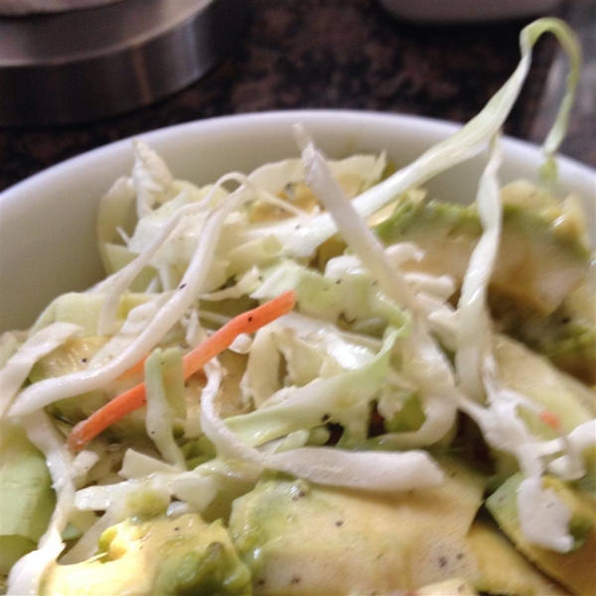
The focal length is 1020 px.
**Question:** Tell me the distance from the camera to the shredded carrot at pixel (x=188, y=368). Use cm. A rough figure will do.
**Answer:** 16 centimeters

**Question:** does the surface at (x=396, y=136) exceed 10 centimeters in distance from the camera
(Y/N)
**Answer:** Y

**Question:** Estimate the camera's range to the avocado slice at pixel (x=357, y=535). Use cm. A rough figure will do.
**Answer:** 14 centimeters

**Question:** What's the range from the camera to the surface at (x=553, y=223) in cm? A rough figure will do.
**Answer:** 17 centimeters

